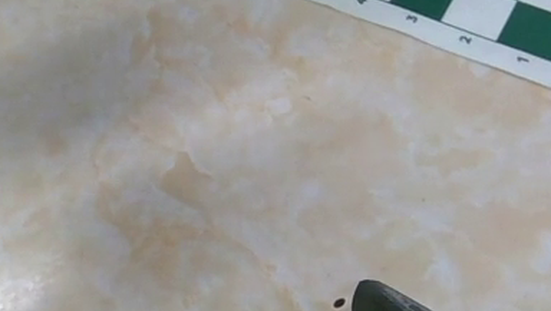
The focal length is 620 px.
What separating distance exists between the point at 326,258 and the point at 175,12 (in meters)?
0.215

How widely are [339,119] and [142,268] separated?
0.157 meters

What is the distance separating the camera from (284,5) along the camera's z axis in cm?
45.7

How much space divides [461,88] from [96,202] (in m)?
0.244

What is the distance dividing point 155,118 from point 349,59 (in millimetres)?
135

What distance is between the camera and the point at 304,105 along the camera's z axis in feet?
1.370

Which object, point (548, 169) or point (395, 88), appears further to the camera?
point (395, 88)

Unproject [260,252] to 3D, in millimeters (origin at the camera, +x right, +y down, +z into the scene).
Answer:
(-10, 59, 372)

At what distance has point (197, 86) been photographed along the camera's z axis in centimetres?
42.8

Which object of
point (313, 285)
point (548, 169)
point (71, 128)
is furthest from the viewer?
point (71, 128)

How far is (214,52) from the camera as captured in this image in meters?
0.441

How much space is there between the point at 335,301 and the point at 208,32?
0.211m

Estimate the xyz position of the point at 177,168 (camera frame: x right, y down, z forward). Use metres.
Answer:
(-0.065, 0.009, 0.400)

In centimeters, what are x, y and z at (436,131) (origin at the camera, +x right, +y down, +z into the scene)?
(9.8, -1.4, 40.5)

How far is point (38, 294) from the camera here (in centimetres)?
36.4

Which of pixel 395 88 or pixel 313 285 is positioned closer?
pixel 313 285

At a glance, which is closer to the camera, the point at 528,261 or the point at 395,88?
the point at 528,261

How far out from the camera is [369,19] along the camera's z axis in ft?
1.462

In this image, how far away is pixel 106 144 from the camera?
41.1 cm

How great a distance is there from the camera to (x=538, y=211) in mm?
378

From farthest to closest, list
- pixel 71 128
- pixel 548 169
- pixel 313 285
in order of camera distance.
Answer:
pixel 71 128 → pixel 548 169 → pixel 313 285

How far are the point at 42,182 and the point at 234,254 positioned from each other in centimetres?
14.1

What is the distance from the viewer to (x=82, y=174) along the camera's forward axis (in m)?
0.401
